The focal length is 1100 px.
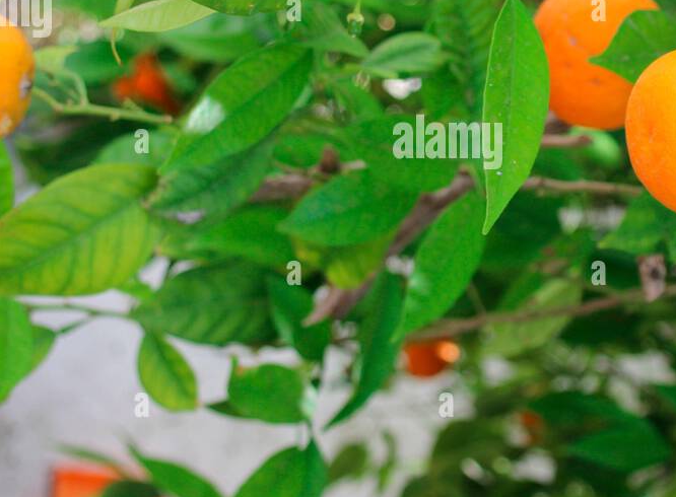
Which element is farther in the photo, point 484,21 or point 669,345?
point 669,345

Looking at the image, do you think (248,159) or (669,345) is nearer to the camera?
(248,159)

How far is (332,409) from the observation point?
7.47 feet

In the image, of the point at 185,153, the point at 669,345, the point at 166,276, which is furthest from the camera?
the point at 669,345

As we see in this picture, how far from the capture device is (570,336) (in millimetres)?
764

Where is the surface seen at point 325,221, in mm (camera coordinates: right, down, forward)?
(-5, -12, 489)

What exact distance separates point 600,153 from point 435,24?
0.31 metres

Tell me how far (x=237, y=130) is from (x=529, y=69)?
0.16 metres

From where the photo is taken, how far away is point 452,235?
1.59ft

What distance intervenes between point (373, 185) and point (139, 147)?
0.43ft

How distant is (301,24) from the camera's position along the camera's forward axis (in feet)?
1.57

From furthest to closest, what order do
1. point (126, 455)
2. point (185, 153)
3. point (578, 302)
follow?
point (126, 455), point (578, 302), point (185, 153)

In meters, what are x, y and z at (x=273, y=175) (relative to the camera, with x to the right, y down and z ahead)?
(-0.03, -0.04, 0.56)

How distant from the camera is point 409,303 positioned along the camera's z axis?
470mm

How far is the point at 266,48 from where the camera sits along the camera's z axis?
0.47 meters

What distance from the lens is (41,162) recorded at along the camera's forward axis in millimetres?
797

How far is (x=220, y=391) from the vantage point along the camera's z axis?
237 centimetres

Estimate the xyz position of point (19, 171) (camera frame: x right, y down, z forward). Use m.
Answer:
(-0.70, -0.17, 2.51)

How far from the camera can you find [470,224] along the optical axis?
49 centimetres

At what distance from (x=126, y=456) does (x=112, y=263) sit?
1756mm

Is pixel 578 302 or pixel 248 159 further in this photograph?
pixel 578 302

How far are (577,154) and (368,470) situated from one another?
0.51 metres

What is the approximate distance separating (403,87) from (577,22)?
216mm
